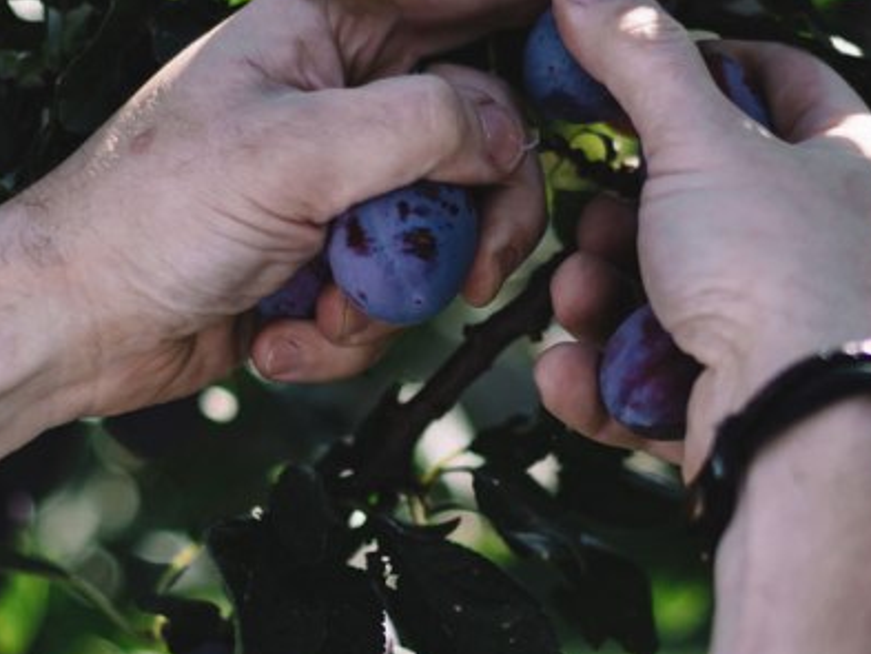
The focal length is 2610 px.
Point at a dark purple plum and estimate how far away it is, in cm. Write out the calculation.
Position in the image: (404, 251)
Endpoints: (344, 291), (473, 207)
Span in pixels = √((473 − 344)² + (291 − 207)²) = 154 px
Actual span ≈ 4.0 cm
Distance = focal length × actual span / span in pixels = 2610 × 4.0 / 154 = 67.8 cm
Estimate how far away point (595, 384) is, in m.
0.70
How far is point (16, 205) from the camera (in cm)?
69.9
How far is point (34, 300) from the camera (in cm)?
70.4
